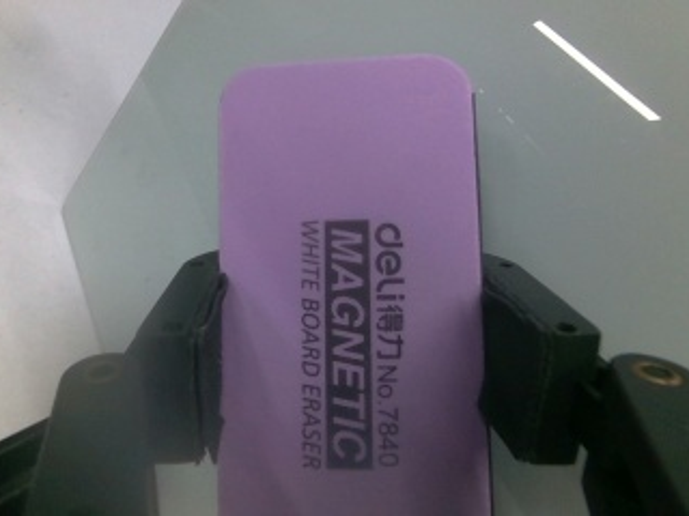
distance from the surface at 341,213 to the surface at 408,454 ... 5 cm
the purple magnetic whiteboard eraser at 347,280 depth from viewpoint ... 9 cm
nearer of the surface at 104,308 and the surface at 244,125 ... the surface at 244,125
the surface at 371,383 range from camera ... 9 cm
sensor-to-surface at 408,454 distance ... 8 cm
